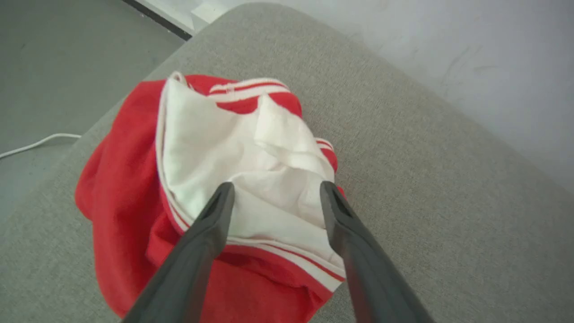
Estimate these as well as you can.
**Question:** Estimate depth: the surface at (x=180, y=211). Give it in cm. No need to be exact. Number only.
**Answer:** 11

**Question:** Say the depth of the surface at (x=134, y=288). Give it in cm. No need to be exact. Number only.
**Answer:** 11

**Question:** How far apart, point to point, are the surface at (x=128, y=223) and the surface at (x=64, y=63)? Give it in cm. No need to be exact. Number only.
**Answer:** 91

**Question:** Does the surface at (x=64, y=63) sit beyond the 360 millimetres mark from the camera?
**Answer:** Yes.

